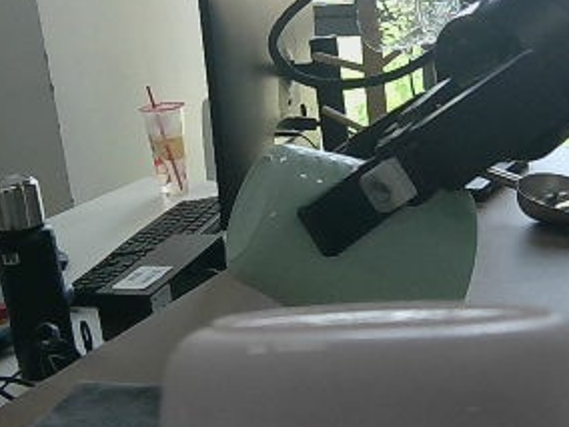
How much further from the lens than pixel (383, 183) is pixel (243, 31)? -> about 2.7 ft
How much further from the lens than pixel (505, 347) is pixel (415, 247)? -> about 0.9 ft
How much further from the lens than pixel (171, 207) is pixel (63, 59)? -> about 3.0 ft
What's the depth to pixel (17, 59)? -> about 8.6 ft
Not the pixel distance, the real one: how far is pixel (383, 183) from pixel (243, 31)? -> about 2.9 ft
